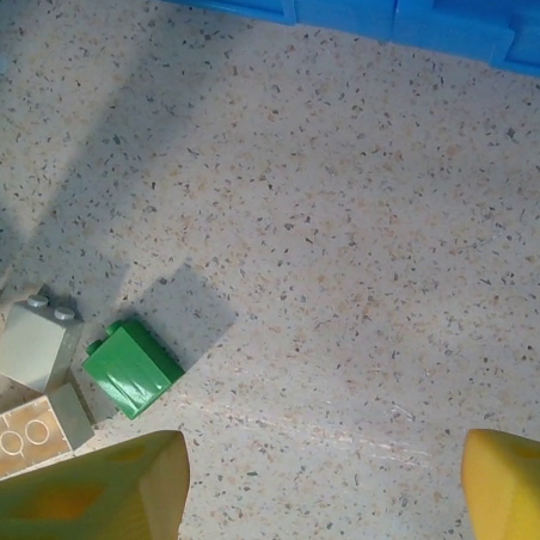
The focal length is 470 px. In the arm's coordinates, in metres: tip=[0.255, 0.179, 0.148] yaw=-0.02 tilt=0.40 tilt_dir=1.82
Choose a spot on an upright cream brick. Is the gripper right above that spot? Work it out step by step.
Upright cream brick: pixel (38, 342)
Going straight down, the gripper lands at: (354, 330)
Gap right in the picture ≈ -0.158 m
Gap up in the picture ≈ -0.004 m
Picture right, in the arm's axes = (cos(yaw), sin(yaw)) = (cos(-0.02), sin(-0.02)) = (1.000, -0.020)
Picture up, in the arm's axes = (-sin(yaw), cos(yaw)) = (0.020, 1.000)
Move = gap right × picture right + gap up × picture up = -0.158 × (1.000, -0.020) + (-0.004) × (0.020, 1.000) = (-0.158, -0.001) m
Target = tip + move = (0.255, 0.179) + (-0.158, -0.001) = (0.097, 0.178) m
Length of the move = √((-0.158)² + (-0.001)²) = 0.158 m
Lined up (within 0.02 m)? 0.158 ≥ 0.02, so no
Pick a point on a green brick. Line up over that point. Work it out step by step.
Green brick: pixel (133, 367)
Going straight down, the gripper lands at: (354, 330)
Gap right in the picture ≈ -0.108 m
Gap up in the picture ≈ -0.016 m
Picture right, in the arm's axes = (cos(yaw), sin(yaw)) = (cos(-0.02), sin(-0.02)) = (1.000, -0.020)
Picture up, in the arm's axes = (-sin(yaw), cos(yaw)) = (0.020, 1.000)
Move = gap right × picture right + gap up × picture up = -0.108 × (1.000, -0.020) + (-0.016) × (0.020, 1.000) = (-0.108, -0.014) m
Target = tip + move = (0.255, 0.179) + (-0.108, -0.014) = (0.147, 0.165) m
Length of the move = √((-0.108)² + (-0.014)²) = 0.109 m
Lined up to begin with (within 0.02 m)? 0.109 ≥ 0.02, so no
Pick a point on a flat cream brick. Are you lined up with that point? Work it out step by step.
Flat cream brick: pixel (23, 437)
Going straight down, the gripper lands at: (354, 330)
Gap right in the picture ≈ -0.167 m
Gap up in the picture ≈ -0.053 m
Picture right, in the arm's axes = (cos(yaw), sin(yaw)) = (cos(-0.02), sin(-0.02)) = (1.000, -0.020)
Picture up, in the arm's axes = (-sin(yaw), cos(yaw)) = (0.020, 1.000)
Move = gap right × picture right + gap up × picture up = -0.167 × (1.000, -0.020) + (-0.053) × (0.020, 1.000) = (-0.168, -0.050) m
Target = tip + move = (0.255, 0.179) + (-0.168, -0.050) = (0.087, 0.129) m
Length of the move = √((-0.168)² + (-0.050)²) = 0.175 m
Lined up (within 0.02 m)? 0.175 ≥ 0.02, so no
